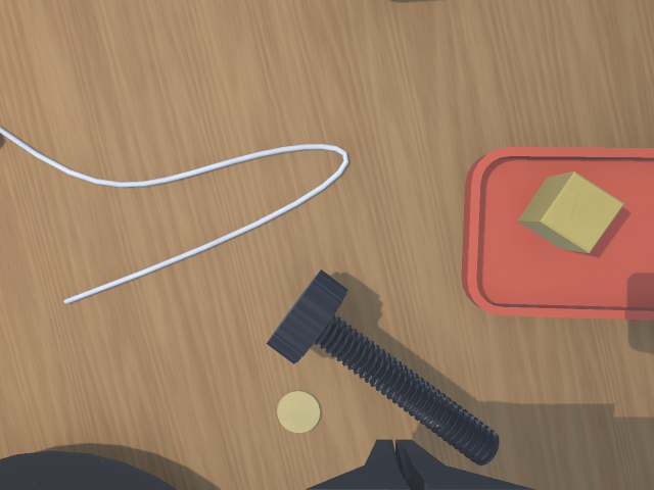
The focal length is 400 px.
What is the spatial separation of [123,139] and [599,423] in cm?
32.2

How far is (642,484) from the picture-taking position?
23.4 cm

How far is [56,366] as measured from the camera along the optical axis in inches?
9.76

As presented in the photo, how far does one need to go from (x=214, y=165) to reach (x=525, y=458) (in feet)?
0.817

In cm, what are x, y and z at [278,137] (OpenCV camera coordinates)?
(-2.8, -6.2, 23.2)

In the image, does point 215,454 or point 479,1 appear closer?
point 479,1

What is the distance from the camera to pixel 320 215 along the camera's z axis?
234mm

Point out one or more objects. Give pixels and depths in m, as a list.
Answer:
- block (570, 212): 0.196 m
- bolt (377, 369): 0.205 m
- tray (547, 271): 0.226 m
- coin (298, 411): 0.240 m

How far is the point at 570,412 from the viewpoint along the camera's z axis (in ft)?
0.767

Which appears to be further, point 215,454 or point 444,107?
point 215,454

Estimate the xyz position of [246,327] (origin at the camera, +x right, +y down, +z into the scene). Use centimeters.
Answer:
(-4.8, 4.9, 24.0)

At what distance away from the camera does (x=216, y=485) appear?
9.75 inches

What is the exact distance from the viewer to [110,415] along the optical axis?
248 mm

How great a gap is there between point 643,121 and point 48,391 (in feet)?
1.248

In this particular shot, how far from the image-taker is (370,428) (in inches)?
9.46

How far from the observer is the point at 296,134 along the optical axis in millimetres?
231

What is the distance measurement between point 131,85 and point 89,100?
2.7 centimetres

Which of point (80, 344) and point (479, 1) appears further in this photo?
point (80, 344)
